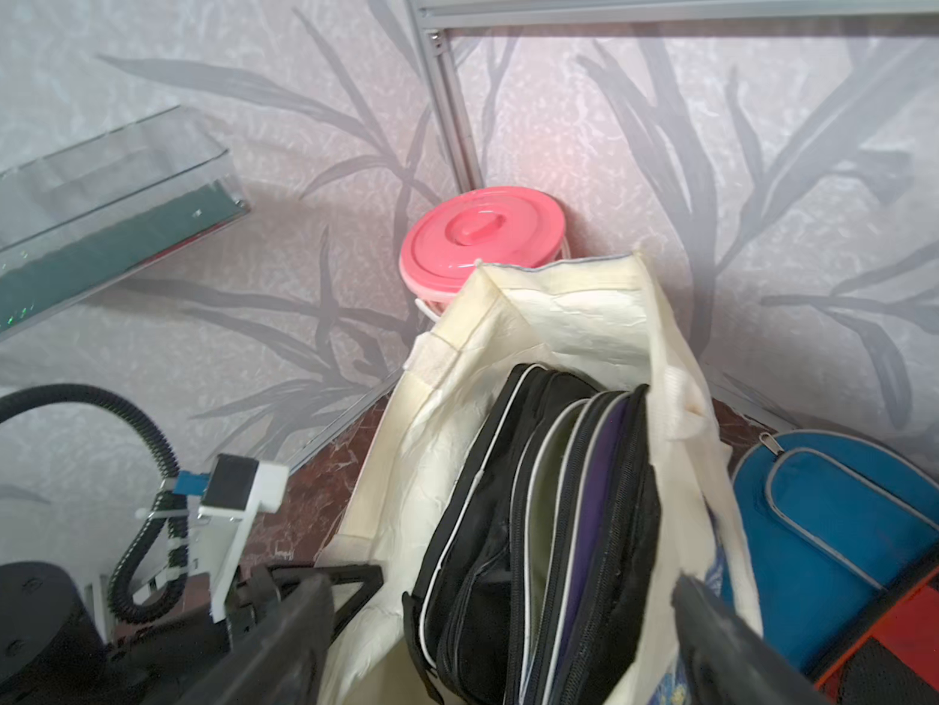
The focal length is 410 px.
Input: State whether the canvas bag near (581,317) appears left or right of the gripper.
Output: right
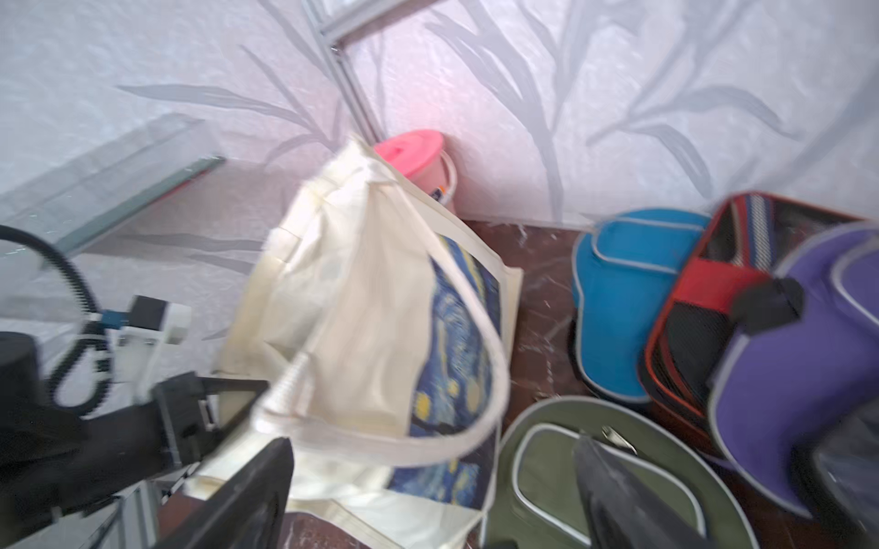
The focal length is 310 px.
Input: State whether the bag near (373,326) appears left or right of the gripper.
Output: left
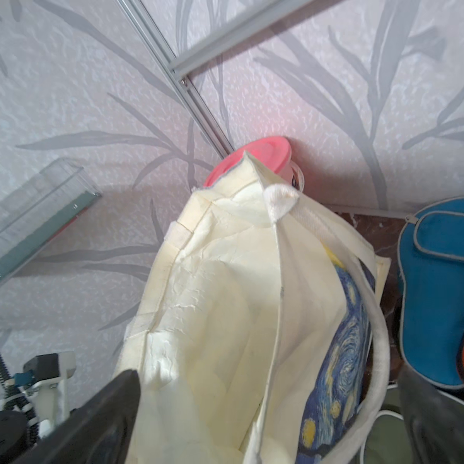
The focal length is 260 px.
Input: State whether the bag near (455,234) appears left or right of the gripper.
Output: right
